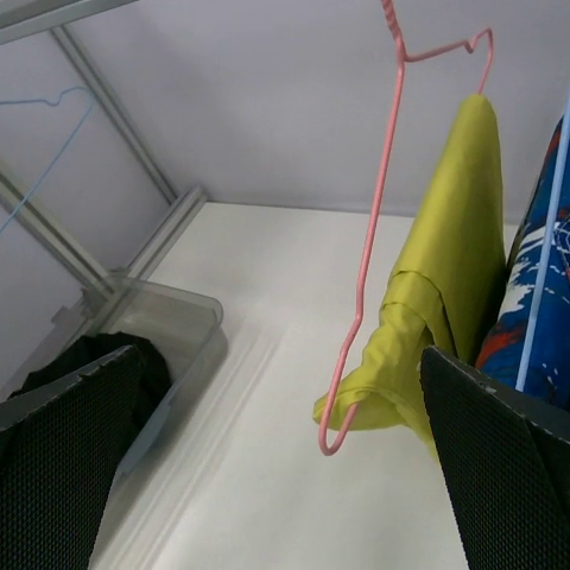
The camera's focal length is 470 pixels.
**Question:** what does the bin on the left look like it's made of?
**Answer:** clear plastic

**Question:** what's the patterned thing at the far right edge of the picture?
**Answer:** a blue, red and white piece of fabric

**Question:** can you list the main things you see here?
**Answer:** hangers, yellow cloth, blue patterned fabric, clear bin with dark cloth, metal frame, gripper fingers

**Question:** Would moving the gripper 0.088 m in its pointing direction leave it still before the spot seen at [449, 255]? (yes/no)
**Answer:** yes

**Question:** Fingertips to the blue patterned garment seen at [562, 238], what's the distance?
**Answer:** Distance from the claw tips to the blue patterned garment seen at [562, 238] is estimated at 0.221 m.

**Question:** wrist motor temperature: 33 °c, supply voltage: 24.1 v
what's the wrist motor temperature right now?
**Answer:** 33 °c

